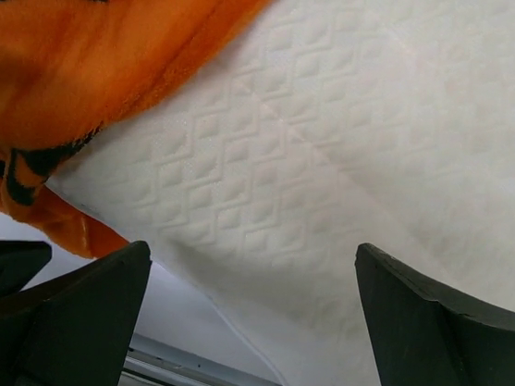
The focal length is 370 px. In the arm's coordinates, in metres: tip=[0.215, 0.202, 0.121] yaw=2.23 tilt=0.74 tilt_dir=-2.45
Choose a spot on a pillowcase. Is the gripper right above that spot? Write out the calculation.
Pillowcase: pixel (81, 68)
Spot straight below the gripper: (251, 246)
Gap right in the image: about -0.066 m
Gap up in the image: about 0.074 m
Image right, in the arm's axes = (cos(yaw), sin(yaw)) = (cos(2.23), sin(2.23)) = (-0.612, 0.790)
Image up, in the arm's axes = (-sin(yaw), cos(yaw)) = (-0.790, -0.612)
Move = gap right * image right + gap up * image up = -0.066 * (-0.612, 0.790) + 0.074 * (-0.790, -0.612) = (-0.018, -0.097) m
Goal = tip + move = (0.215, 0.202) + (-0.018, -0.097) = (0.197, 0.105) m
Length of the move = sqrt((-0.018)^2 + (-0.097)^2) = 0.099 m
Lined up (within 0.02 m)? 0.099 >= 0.02, so no
